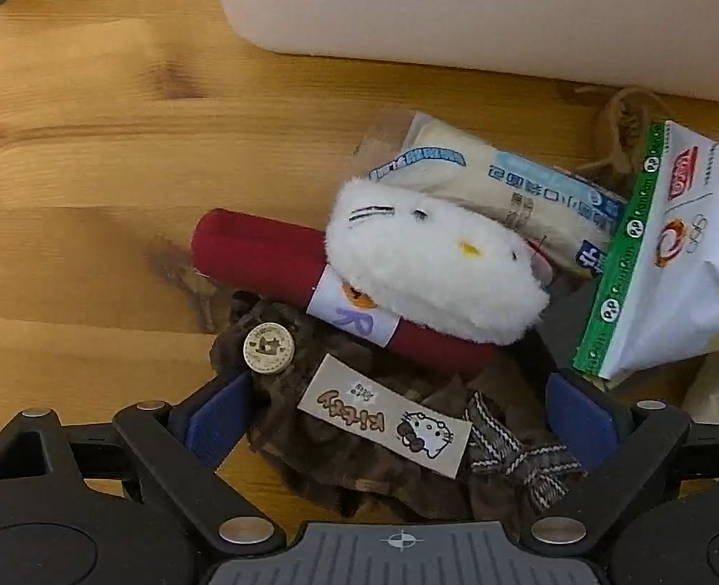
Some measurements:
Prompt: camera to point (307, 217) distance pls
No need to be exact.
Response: 0.20 metres.

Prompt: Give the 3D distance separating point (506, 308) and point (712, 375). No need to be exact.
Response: 0.10 metres.

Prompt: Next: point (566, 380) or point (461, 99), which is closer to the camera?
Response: Point (566, 380).

